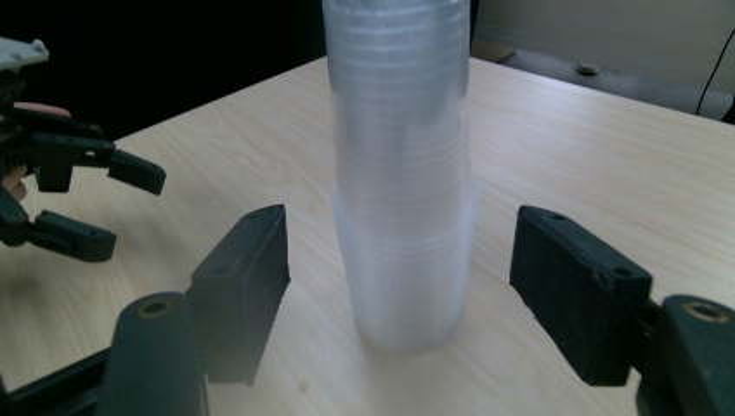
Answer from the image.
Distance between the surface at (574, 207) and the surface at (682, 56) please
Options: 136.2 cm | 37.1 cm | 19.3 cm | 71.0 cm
136.2 cm

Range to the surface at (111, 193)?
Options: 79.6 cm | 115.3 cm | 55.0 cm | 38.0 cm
38.0 cm

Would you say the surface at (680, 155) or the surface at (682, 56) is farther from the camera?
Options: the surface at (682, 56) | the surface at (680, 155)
the surface at (682, 56)

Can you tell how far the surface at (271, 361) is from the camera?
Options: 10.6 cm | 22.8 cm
22.8 cm

